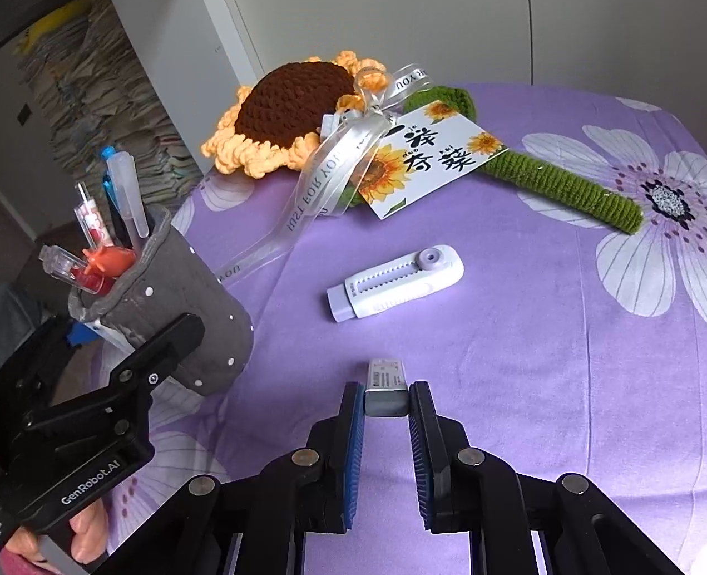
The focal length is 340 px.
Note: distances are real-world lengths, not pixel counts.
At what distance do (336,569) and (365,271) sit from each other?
161 millimetres

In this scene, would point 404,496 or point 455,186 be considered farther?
point 455,186

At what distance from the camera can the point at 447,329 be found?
0.18 meters

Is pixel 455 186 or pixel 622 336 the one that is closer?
pixel 622 336

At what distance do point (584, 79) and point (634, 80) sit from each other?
10.7 cm

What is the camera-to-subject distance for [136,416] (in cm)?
10.5

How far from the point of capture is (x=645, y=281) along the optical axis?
156mm

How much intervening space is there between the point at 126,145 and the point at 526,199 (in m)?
1.18

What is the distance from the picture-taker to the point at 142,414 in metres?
0.11

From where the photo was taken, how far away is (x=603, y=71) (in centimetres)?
40.2

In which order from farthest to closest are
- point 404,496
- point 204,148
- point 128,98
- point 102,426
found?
point 128,98 → point 204,148 → point 404,496 → point 102,426

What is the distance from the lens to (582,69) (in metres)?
0.42

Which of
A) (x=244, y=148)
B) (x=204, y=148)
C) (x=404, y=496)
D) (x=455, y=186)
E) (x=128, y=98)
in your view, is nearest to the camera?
(x=404, y=496)

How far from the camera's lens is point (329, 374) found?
0.597ft

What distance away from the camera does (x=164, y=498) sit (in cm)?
15.8

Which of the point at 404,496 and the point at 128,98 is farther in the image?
the point at 128,98

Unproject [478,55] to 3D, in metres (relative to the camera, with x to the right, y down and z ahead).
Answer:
(0.209, -0.416, 0.478)

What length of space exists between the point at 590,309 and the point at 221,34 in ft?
2.34

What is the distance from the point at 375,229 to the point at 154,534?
219 millimetres

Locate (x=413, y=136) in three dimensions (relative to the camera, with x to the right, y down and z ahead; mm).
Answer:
(45, -118, 247)

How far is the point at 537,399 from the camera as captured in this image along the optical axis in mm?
142

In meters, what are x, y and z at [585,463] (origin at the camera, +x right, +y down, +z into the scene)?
(0.105, 0.080, 0.115)

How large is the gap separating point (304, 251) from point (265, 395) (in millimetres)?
107
